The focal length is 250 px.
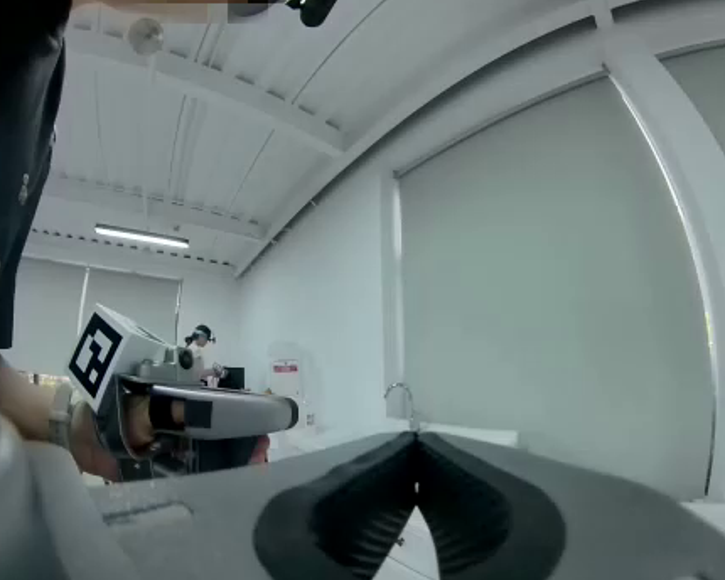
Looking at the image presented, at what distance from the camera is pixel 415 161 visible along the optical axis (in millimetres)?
1879

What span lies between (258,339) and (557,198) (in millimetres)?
3769

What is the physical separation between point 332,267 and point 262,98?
4.699 feet

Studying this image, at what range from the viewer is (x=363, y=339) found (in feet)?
5.719

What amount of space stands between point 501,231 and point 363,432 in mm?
1387

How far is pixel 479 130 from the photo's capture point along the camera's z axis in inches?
57.62

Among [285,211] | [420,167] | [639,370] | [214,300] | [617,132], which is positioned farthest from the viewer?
[214,300]

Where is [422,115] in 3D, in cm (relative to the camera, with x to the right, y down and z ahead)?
(39.7, -130.6, 167.7)

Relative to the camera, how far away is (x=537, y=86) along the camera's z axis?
1097mm

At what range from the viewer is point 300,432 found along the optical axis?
129.2 cm

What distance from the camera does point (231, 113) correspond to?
1.843 metres

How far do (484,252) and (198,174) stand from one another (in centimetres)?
296.1

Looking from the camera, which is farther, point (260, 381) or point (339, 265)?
point (260, 381)

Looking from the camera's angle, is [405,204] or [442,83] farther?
[405,204]

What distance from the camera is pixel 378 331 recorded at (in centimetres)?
163.8

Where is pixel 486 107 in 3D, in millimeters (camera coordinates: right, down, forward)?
(748, -1212, 1347)

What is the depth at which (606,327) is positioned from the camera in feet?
2.508

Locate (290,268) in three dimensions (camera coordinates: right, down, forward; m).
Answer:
(-0.842, -0.249, 3.021)

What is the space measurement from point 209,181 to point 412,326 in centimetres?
271.8

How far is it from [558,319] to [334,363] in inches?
62.21

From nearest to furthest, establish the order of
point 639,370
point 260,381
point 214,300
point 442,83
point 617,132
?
point 639,370 → point 617,132 → point 442,83 → point 260,381 → point 214,300

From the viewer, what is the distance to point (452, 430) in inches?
42.83

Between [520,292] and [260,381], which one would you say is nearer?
[520,292]
